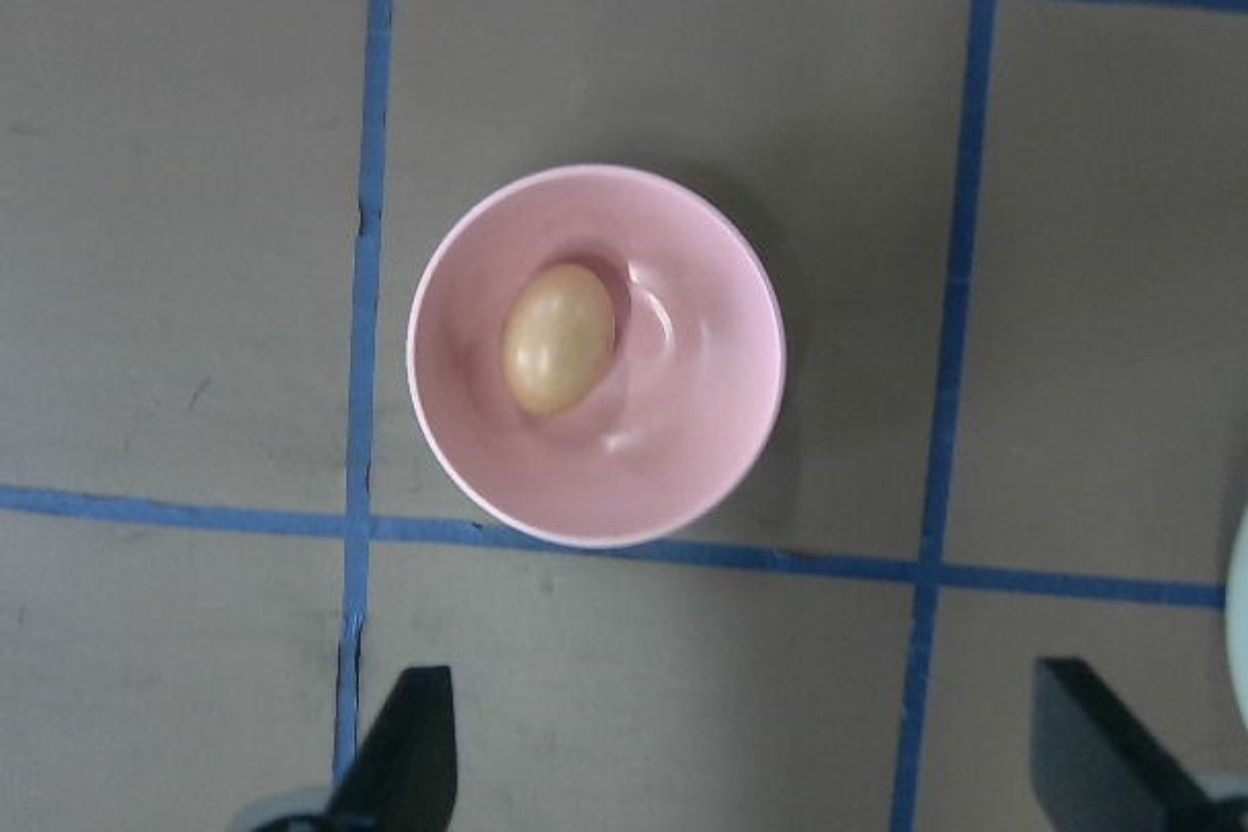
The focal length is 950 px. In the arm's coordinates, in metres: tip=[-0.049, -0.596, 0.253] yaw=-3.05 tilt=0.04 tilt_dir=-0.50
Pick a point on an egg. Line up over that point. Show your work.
Egg: pixel (558, 335)
Going straight down, the gripper lands at: (713, 455)
Error right in the image ≈ -0.057 m
Error up in the image ≈ 0.044 m
Image right, in the arm's axes = (cos(yaw), sin(yaw)) = (cos(-3.05), sin(-3.05)) = (-0.996, -0.091)
Image up, in the arm's axes = (-sin(yaw), cos(yaw)) = (0.091, -0.996)
Move = error right · image right + error up · image up = -0.057 · (-0.996, -0.091) + 0.044 · (0.091, -0.996) = (0.061, -0.039) m
Goal = tip + move = (-0.049, -0.596) + (0.061, -0.039) = (0.012, -0.635) m
Length of the move = √(0.061² + (-0.039)²) = 0.072 m
Lined up already (within 0.02 m)? 0.072 ≥ 0.02, so no
